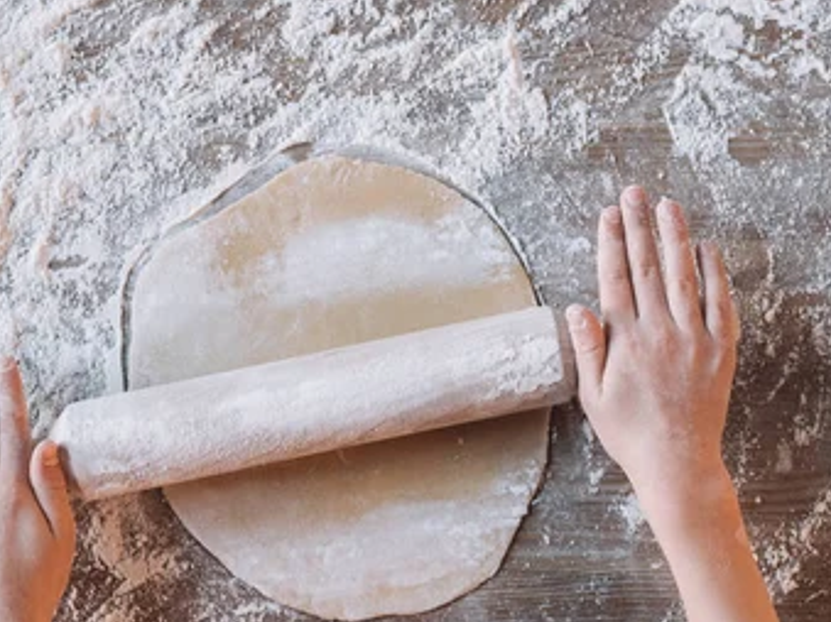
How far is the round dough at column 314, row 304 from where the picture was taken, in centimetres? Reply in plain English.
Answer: Seen from the camera, the round dough at column 314, row 304 lies at a depth of 80.0 cm.
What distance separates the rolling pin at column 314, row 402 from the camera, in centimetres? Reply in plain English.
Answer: From the viewpoint of this photo, the rolling pin at column 314, row 402 is 74.6 cm away.
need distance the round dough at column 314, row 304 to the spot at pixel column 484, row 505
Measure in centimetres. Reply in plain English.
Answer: Measured point to point, the round dough at column 314, row 304 and the spot at pixel column 484, row 505 are 12.4 cm apart.
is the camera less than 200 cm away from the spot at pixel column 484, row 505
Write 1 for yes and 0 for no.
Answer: 1
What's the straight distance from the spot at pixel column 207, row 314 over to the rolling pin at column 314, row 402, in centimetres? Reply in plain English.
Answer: The straight-line distance between the spot at pixel column 207, row 314 and the rolling pin at column 314, row 402 is 8.7 cm.
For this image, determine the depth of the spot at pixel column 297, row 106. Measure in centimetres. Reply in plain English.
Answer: The estimated depth of the spot at pixel column 297, row 106 from the camera is 81.3 cm.
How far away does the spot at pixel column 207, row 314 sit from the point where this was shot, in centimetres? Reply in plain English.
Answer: The distance from the camera to the spot at pixel column 207, row 314 is 80.2 cm.
